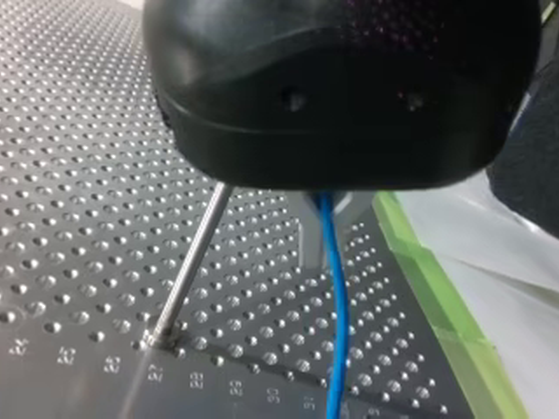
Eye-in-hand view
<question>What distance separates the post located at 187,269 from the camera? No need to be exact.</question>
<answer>It's roughly 246 mm from the lens.</answer>
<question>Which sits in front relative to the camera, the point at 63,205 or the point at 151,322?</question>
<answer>The point at 151,322 is nearer.</answer>
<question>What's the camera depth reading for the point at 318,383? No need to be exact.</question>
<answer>The depth is 290 mm.</answer>
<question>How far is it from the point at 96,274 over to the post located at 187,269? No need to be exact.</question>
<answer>Estimated: 69 mm.</answer>
